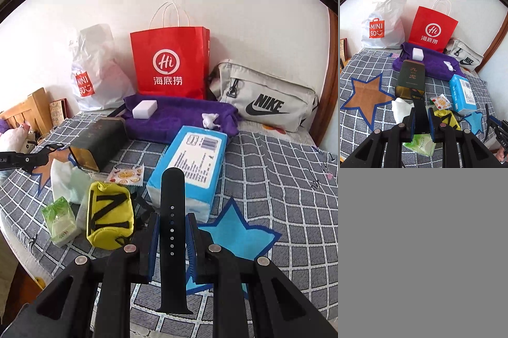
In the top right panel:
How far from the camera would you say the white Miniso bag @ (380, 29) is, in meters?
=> That's 0.251 meters.
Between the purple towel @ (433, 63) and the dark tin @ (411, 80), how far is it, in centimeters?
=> Approximately 23.4 centimeters.
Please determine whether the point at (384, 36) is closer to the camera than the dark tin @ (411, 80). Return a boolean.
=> false
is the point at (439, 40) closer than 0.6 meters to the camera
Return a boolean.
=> true
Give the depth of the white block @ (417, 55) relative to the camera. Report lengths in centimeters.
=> That's 36.2 centimeters.
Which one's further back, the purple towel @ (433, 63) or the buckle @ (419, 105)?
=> It would be the purple towel.
